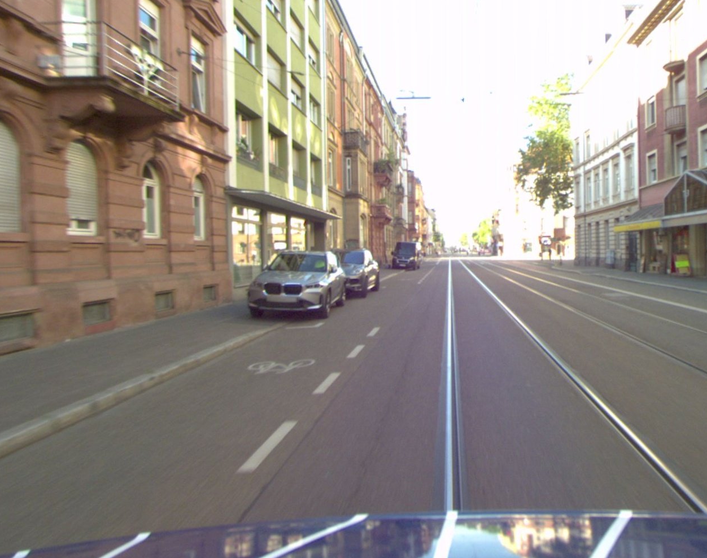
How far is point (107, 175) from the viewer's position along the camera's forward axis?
36.8 ft

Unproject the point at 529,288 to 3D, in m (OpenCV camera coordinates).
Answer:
(7.28, 0.40, 20.09)

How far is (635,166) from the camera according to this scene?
91.3 feet

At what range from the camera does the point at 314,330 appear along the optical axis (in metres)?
11.8

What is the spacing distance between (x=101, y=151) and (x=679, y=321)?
1231 centimetres

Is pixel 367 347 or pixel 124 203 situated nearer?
pixel 367 347

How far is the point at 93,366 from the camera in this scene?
861 cm

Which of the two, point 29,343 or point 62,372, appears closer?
point 62,372

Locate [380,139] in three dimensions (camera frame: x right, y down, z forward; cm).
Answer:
(294, -1326, 4834)

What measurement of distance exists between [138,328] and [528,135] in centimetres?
4625

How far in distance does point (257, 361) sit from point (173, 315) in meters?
5.09

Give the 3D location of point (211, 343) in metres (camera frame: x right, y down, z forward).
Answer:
(-2.45, 1.15, 10.21)

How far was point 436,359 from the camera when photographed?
311 inches

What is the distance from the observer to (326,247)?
2827 centimetres

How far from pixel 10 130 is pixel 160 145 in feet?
10.0

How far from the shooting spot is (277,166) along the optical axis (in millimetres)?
22033

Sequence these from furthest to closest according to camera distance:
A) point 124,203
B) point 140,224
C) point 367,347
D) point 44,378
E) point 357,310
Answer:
point 357,310, point 140,224, point 124,203, point 367,347, point 44,378

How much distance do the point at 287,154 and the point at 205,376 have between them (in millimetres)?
15233

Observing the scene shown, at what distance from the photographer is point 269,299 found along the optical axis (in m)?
12.3

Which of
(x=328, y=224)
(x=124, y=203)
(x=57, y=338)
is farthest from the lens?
(x=328, y=224)

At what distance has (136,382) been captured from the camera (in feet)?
24.8

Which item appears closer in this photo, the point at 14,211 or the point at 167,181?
the point at 14,211

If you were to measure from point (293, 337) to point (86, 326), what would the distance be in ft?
12.1
